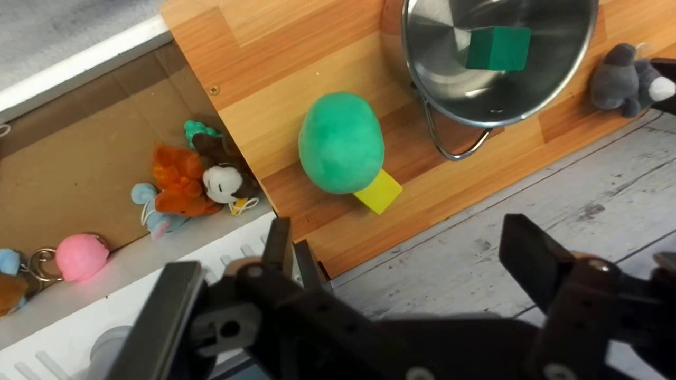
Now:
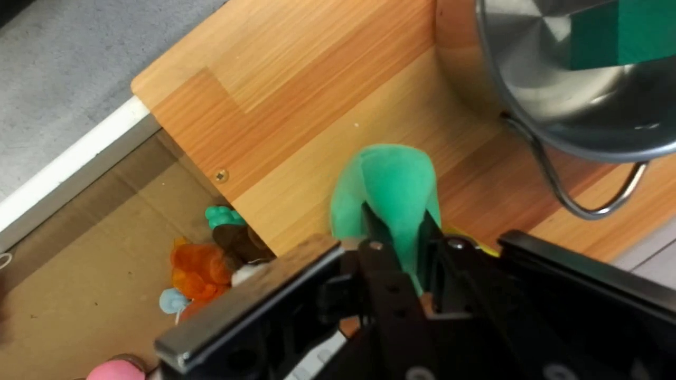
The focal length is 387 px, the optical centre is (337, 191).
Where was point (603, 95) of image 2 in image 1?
[483, 88]
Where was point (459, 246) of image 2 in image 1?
on the gripper
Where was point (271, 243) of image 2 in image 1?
[242, 148]
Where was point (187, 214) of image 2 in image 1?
[168, 123]
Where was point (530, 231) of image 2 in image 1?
[425, 173]
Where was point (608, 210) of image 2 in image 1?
[461, 156]
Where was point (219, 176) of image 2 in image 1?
[213, 90]
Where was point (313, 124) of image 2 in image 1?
[288, 66]
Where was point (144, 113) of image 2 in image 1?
[163, 30]
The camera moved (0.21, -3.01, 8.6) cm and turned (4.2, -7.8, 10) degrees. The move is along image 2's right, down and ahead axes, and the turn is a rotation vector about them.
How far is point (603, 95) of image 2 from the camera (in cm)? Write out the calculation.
Same point in image 1: (483, 88)
Lens distortion: small
With the camera's turn undone = (483, 88) rotated by (-4.2, 7.8, -10) degrees = (524, 83)
Parallax in x = 524 - 603 = -79 px
Pixels from centre = 524 - 337 = 187 px
Depth = (focal length * move right - pixels from centre * move ahead) / parallax = (387 * 0.21 - 187 * 8.6) / (-79) = (81.27 - 1608.2) / (-79) = -1526.93 / (-79) = 19.3 cm
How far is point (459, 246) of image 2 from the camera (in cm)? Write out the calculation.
Same point in image 1: it moves with the camera, so can't triangulate
Depth ≈ 13.1 cm
